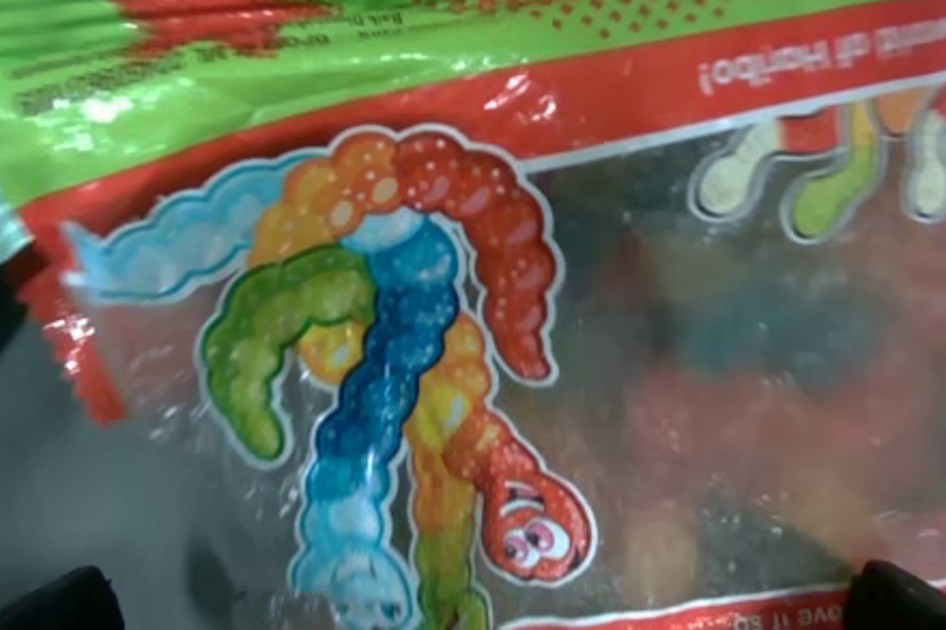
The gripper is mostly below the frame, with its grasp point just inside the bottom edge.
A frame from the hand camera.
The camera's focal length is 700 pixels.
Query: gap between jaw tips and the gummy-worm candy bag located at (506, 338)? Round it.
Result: roughly 0.04 m
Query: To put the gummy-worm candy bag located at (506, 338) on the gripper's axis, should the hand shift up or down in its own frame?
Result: up
